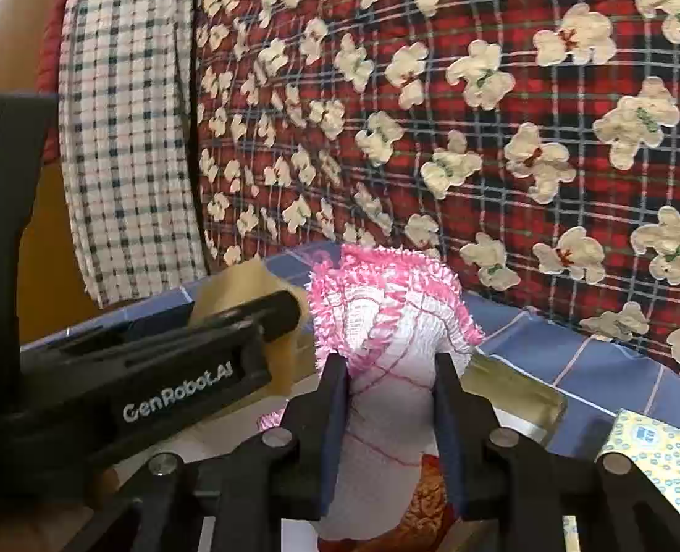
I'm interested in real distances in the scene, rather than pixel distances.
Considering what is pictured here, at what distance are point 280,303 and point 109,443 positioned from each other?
101mm

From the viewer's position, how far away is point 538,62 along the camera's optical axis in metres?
0.26

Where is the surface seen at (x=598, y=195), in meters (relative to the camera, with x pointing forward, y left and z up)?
(0.268, -0.222, 0.070)

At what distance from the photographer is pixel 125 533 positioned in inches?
2.06

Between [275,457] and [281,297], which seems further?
[281,297]

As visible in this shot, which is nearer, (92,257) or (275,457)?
(275,457)

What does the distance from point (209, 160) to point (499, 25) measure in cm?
77.5

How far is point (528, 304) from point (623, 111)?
22.8 centimetres

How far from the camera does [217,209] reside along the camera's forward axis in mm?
911

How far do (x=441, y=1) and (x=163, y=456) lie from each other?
0.42 m

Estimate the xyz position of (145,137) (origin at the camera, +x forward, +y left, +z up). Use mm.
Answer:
(836, 508, 346)

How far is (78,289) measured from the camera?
0.93 metres

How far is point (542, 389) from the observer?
8.66 inches

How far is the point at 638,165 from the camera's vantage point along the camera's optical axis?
0.23 m

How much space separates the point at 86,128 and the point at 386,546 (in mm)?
1057

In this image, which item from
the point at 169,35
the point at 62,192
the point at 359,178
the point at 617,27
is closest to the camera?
the point at 617,27

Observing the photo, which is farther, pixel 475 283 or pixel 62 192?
pixel 62 192

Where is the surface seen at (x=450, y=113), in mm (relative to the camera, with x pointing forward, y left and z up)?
(352, -110, 167)

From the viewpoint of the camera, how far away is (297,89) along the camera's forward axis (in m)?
0.53

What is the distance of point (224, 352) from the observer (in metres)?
0.10

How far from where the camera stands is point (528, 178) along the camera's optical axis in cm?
31.7

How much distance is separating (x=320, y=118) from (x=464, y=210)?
0.26m

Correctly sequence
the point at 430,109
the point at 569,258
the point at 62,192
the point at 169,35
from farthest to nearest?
the point at 62,192 > the point at 169,35 > the point at 430,109 > the point at 569,258
